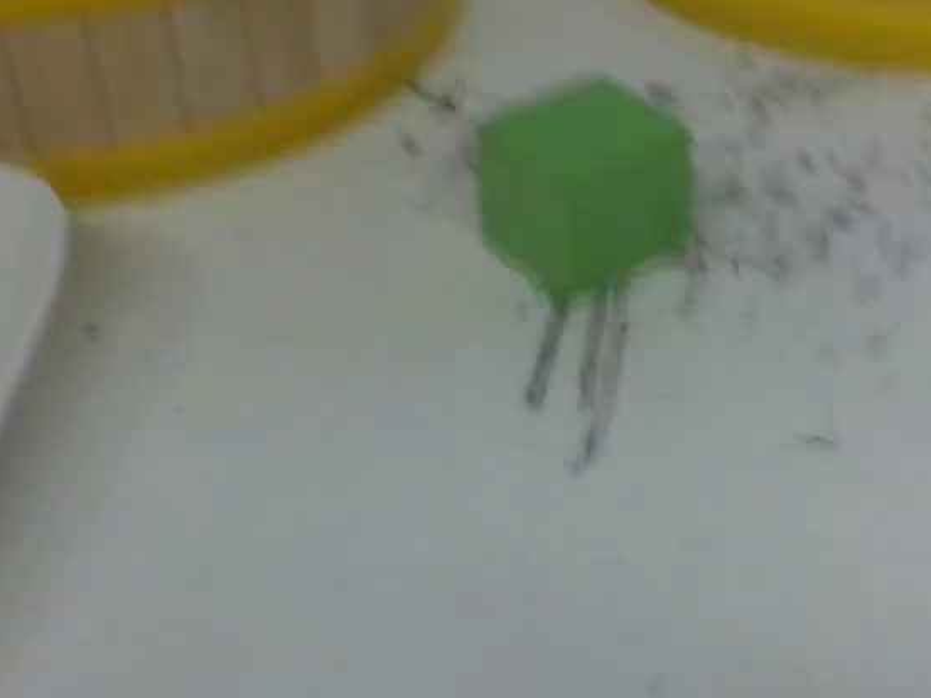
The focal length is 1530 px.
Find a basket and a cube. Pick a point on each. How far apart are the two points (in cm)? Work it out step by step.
Basket: at (115, 10), depth ≈ 33.7 cm
Cube: at (587, 176), depth ≈ 31.3 cm
Offset in the image plane ≈ 11.1 cm
Depth offset = 33.7 - 31.3 = 2.4 cm
Distance = √(offset in the image plane² + depth offset²) = √(11.1² + 2.4²) = 11.4 cm
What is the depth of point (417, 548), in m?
0.28
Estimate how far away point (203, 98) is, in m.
0.36
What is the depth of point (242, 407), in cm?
31.3
